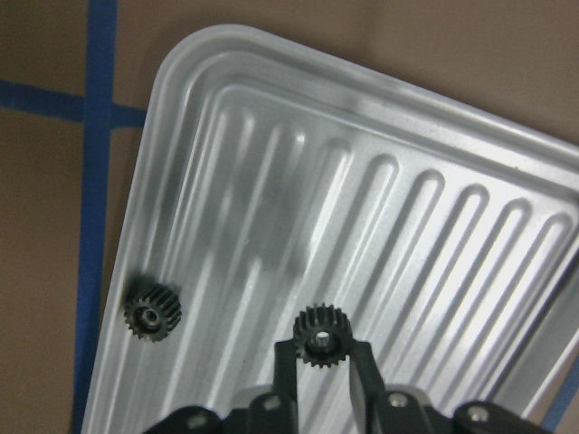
The scene depth at the point at (456, 379) is 20.5 cm.
In camera coordinates, the point at (202, 168) has a depth of 16.4 cm.
The point at (166, 286) sits 18.1 cm from the camera.
In this image, the depth of the point at (194, 68) is roughly 14.8 cm.
Relative to the camera, the point at (345, 123) sits at a depth of 16.0 cm.
In camera coordinates, the point at (477, 301) has a depth of 18.9 cm.
The depth of the point at (234, 237) is 17.5 cm.
